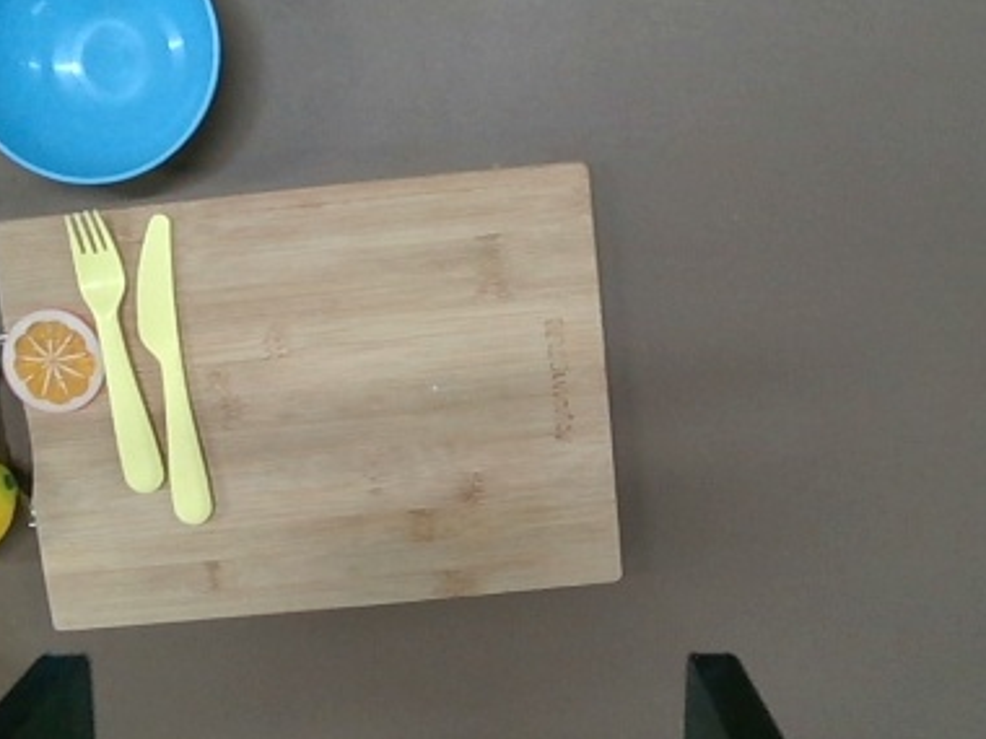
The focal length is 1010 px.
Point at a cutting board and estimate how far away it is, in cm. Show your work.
Pixel: (372, 416)
Edge pixels: (29, 426), (605, 371)
Span in the image = sqrt((605 - 29)^2 + (426 - 371)^2) = 579 px
Actual span: about 32.4 cm
Distance = focal length * actual span / span in the image = 1010 * 32.4 / 579 = 56.5 cm
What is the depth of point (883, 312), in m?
0.564
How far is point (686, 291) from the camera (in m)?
0.564
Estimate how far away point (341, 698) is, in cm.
59.5
